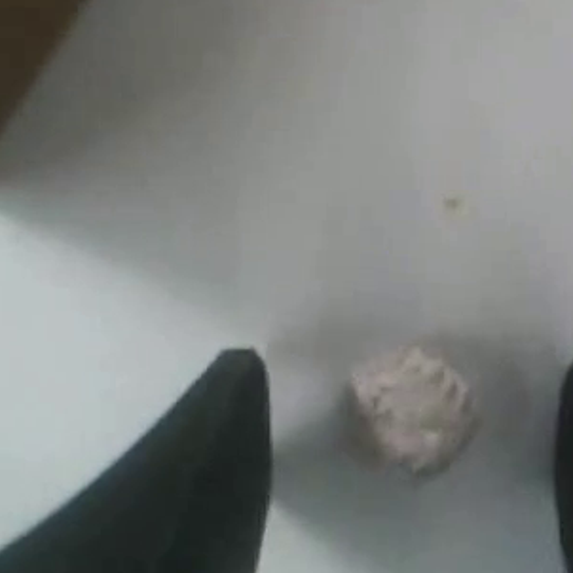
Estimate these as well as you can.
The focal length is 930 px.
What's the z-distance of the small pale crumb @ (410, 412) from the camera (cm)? 12 centimetres
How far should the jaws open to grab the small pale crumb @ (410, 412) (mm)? 17 millimetres
